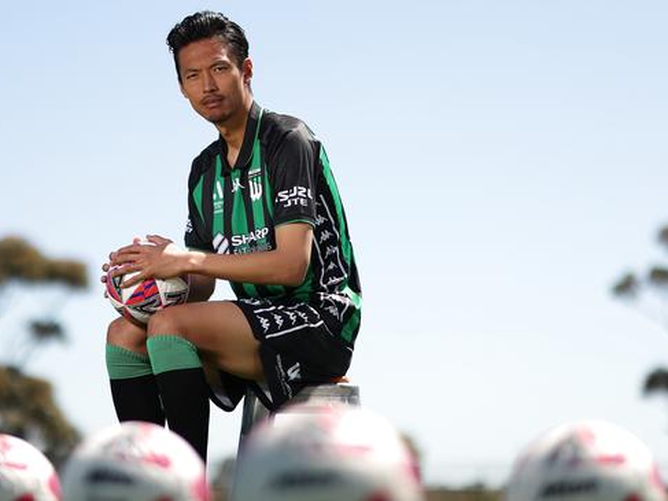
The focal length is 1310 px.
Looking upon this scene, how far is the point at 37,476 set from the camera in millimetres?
4637

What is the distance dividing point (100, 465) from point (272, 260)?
176cm

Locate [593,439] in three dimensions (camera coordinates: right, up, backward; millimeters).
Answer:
(785, -574, -3999)

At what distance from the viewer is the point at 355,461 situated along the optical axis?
3666mm

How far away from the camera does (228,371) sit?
586cm

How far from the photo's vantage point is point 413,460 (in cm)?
405

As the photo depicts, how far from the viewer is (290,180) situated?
231 inches

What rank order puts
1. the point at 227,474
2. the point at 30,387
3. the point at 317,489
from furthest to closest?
the point at 30,387, the point at 227,474, the point at 317,489

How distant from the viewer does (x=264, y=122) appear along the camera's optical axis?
624 centimetres

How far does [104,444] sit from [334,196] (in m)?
2.35

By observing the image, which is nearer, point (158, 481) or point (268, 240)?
point (158, 481)

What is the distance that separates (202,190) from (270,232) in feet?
2.04

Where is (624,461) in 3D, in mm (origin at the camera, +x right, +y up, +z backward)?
(873, -635, -3967)

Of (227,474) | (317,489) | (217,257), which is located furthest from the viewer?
(227,474)

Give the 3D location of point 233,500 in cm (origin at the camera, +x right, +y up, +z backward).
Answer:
(-31, -78, -409)

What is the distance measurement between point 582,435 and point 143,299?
7.95ft

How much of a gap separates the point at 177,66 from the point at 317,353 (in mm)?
1543

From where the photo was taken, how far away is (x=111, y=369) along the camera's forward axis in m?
5.91

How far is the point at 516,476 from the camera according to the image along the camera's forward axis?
13.4 ft

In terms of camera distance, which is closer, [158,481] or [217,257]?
[158,481]

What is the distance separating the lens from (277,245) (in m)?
5.74

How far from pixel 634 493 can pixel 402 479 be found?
0.72m
